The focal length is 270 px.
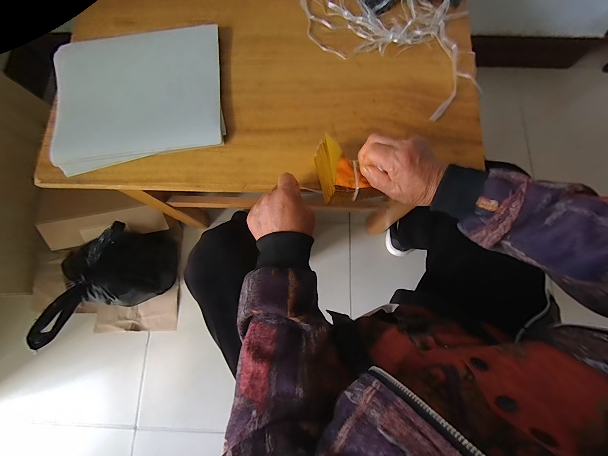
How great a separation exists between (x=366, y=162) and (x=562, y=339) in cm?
24.3

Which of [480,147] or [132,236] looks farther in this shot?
[132,236]

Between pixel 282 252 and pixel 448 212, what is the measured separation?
21.0 centimetres

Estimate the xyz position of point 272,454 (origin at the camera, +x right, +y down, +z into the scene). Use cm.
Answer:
(-2.4, 17.2, 20.5)

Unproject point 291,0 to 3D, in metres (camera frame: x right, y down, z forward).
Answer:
(-0.021, -0.388, 0.460)

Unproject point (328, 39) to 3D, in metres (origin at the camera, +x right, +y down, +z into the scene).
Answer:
(0.040, -0.310, 0.444)

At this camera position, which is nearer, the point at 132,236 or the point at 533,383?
the point at 533,383

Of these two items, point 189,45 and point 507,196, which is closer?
point 507,196

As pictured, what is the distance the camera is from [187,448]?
833 millimetres

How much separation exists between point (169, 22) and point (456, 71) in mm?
476

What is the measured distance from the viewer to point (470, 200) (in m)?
0.30

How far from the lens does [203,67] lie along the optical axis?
42.3 cm

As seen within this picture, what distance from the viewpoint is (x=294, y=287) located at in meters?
0.28

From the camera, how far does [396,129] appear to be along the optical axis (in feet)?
1.35

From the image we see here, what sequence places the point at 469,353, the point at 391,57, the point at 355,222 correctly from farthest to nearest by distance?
1. the point at 355,222
2. the point at 391,57
3. the point at 469,353

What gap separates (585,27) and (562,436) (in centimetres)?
115.2

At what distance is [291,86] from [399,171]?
9.35 inches

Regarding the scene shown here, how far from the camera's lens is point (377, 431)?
6.82 inches

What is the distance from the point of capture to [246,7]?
46.0cm

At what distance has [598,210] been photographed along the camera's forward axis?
25.2 cm

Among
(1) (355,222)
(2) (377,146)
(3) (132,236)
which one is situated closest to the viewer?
(2) (377,146)

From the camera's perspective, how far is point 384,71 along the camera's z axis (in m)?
0.43

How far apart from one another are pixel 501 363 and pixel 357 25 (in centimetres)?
49.8
